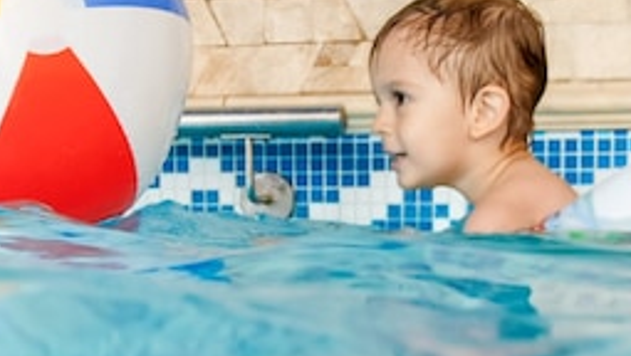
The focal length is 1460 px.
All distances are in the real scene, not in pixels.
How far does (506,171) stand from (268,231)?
544mm

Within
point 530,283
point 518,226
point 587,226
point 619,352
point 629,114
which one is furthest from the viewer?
point 629,114

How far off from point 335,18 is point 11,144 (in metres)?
3.54

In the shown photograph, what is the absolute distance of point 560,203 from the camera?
3051mm

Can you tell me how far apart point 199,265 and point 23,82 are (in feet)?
3.44

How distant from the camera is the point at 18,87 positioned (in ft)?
8.93

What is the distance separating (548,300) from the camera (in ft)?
4.90

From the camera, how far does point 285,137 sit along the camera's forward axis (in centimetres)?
472

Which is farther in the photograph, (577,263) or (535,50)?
(535,50)

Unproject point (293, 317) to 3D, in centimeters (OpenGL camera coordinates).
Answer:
(-2, -13, -136)

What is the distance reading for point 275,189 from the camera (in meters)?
4.28

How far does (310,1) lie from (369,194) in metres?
1.71

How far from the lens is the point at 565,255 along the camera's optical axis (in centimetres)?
190

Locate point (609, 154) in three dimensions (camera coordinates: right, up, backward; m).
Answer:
(0.94, 0.08, -4.60)

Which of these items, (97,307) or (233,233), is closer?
(97,307)

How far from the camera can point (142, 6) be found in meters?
2.93

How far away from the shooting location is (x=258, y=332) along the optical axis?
129cm

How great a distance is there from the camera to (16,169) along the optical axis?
276 centimetres

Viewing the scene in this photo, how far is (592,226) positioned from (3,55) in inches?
43.9

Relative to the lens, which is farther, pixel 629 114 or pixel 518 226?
pixel 629 114

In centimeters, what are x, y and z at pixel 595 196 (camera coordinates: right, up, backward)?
(49, -3, -253)

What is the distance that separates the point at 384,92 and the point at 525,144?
35cm

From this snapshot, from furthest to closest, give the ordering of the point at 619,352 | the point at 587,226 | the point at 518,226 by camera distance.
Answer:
the point at 518,226 > the point at 587,226 > the point at 619,352
